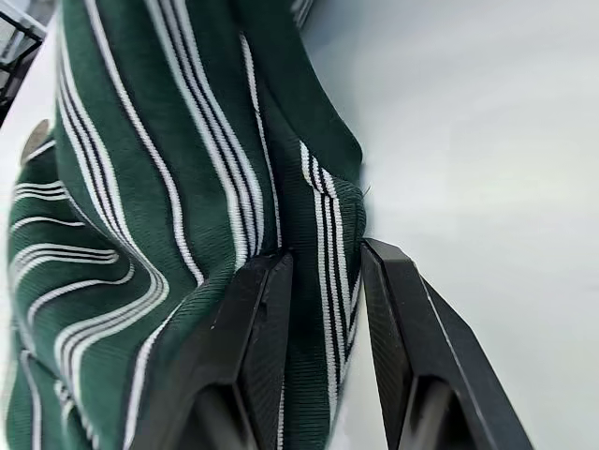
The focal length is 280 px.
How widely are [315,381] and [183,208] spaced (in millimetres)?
73

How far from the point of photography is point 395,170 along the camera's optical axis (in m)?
0.113

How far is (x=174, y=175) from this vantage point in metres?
0.094

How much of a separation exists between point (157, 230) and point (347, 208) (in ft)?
0.220

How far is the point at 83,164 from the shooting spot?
100 millimetres

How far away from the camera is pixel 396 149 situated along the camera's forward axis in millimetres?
116

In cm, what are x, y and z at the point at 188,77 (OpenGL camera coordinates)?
(-3.9, 5.4, -9.4)

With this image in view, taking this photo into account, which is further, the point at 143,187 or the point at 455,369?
the point at 143,187

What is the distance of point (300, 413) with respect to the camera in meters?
0.093

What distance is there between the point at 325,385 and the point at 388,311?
0.047m

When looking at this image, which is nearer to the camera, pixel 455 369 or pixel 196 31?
pixel 455 369

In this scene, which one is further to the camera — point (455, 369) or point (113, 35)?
point (113, 35)

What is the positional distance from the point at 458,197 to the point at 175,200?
97mm

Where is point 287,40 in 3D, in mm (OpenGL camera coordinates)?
(-7, 73, -104)

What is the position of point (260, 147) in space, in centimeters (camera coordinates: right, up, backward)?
(-1.6, 3.3, -10.1)

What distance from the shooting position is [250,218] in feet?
0.311

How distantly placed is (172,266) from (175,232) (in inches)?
0.46

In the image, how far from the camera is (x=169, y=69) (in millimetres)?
91

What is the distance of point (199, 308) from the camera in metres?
0.085

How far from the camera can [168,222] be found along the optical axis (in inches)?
3.88

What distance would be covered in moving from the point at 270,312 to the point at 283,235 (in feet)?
0.125
